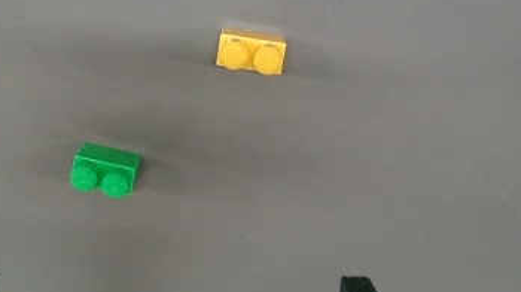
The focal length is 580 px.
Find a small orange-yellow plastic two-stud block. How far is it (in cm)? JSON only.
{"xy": [241, 49], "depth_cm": 54.3}
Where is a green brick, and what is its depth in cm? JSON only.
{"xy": [100, 167], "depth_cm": 58.5}
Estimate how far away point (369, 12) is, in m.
0.57
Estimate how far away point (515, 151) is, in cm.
60.3
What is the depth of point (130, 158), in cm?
60.8
